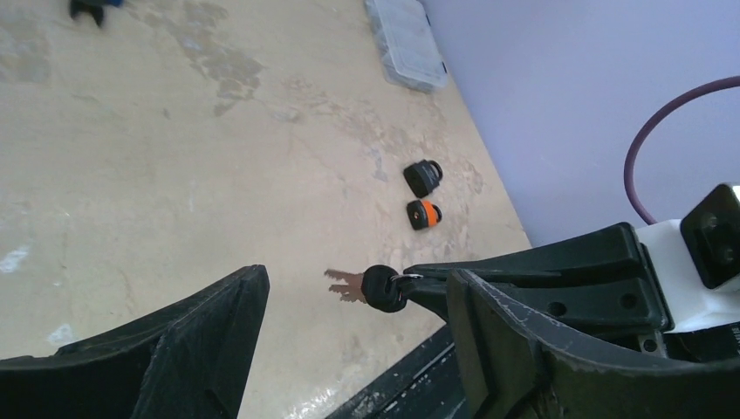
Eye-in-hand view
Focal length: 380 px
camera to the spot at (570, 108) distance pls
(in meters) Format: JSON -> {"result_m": 0.740}
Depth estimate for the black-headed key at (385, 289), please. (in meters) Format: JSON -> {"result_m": 0.221}
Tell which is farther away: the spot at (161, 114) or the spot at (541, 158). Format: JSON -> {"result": "spot at (541, 158)"}
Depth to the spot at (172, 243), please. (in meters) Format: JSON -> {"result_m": 0.364}
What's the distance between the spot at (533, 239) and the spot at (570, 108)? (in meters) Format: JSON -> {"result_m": 0.290}
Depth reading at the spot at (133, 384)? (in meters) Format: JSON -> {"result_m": 0.066}
